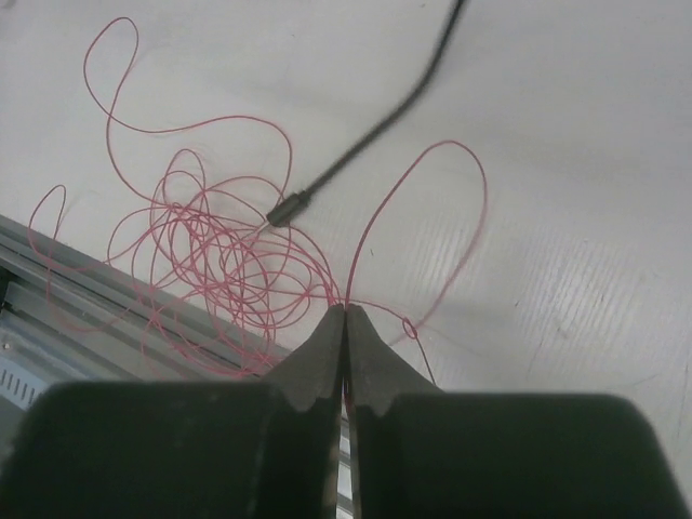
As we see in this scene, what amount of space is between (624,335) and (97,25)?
49.0 cm

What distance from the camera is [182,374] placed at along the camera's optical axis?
0.344m

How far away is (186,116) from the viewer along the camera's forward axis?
348 mm

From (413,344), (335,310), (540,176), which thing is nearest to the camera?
(335,310)

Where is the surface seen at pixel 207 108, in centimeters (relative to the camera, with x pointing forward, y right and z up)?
(34.0, -11.4, 12.7)

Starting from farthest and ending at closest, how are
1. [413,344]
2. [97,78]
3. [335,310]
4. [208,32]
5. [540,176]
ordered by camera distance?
1. [97,78]
2. [208,32]
3. [413,344]
4. [540,176]
5. [335,310]

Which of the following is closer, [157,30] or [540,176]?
[540,176]

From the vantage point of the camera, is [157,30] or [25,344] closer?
[157,30]

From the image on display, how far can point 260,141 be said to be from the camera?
1.059 feet

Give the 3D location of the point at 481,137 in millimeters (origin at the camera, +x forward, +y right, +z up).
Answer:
(268, 86, 81)

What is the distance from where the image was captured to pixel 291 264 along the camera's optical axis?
312mm

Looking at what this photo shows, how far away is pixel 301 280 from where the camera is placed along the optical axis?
1.014 ft

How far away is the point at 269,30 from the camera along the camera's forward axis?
32.2 cm

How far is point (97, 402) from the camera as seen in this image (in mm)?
33

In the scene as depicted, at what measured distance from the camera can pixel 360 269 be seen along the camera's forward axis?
0.964 feet

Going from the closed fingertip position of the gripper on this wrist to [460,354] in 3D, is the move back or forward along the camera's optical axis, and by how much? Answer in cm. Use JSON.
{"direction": "forward", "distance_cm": 12.1}

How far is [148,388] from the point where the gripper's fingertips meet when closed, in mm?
116

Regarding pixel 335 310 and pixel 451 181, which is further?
pixel 451 181

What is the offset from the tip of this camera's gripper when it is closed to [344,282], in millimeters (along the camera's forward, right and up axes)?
(148, -1, 5)

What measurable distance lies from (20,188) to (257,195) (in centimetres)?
27.6

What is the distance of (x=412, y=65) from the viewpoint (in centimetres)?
28.4

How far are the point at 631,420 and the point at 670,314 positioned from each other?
0.254 metres

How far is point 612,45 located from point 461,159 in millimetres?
105

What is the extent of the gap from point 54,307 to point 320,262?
0.278 meters

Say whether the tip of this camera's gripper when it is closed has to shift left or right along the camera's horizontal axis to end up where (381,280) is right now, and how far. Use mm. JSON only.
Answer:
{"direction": "right", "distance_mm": 24}

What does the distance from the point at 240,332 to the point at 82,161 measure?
22.8 cm

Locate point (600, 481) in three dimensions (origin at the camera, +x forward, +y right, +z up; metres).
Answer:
(0.030, 0.018, -0.015)
